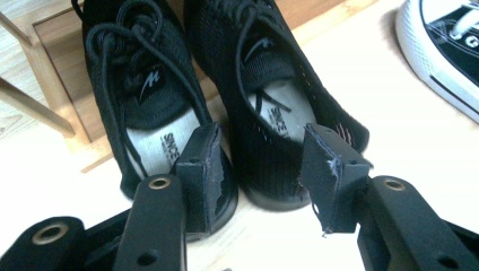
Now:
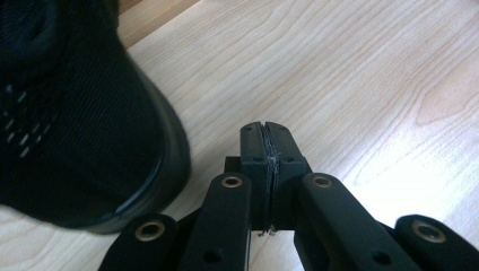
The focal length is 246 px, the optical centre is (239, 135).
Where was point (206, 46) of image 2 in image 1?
hidden
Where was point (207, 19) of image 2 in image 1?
hidden
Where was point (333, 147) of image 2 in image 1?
hidden
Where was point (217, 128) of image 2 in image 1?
hidden
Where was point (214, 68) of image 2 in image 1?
hidden
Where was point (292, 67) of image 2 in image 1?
hidden
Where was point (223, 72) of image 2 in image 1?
hidden
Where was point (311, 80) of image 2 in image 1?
hidden
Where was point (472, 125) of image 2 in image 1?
[430, 186]
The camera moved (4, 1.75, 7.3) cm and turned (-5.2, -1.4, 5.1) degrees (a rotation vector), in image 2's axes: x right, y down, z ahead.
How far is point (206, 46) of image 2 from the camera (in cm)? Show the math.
Same point in image 1: hidden, so can't triangulate
Depth ≈ 18.3 cm
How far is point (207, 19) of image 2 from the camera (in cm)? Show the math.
Same point in image 1: hidden, so can't triangulate
Depth ≈ 19.0 cm
